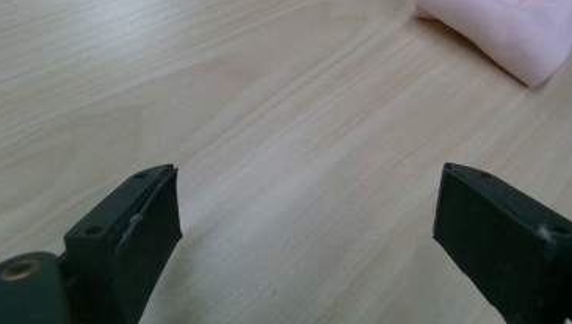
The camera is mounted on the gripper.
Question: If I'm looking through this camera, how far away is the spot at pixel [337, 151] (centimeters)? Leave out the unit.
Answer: 14.8

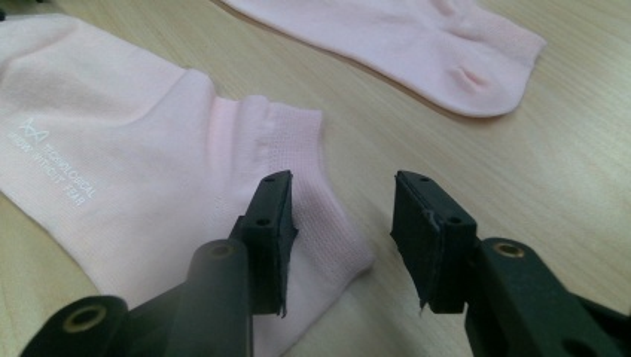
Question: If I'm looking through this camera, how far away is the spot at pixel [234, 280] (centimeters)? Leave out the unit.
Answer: 5.7

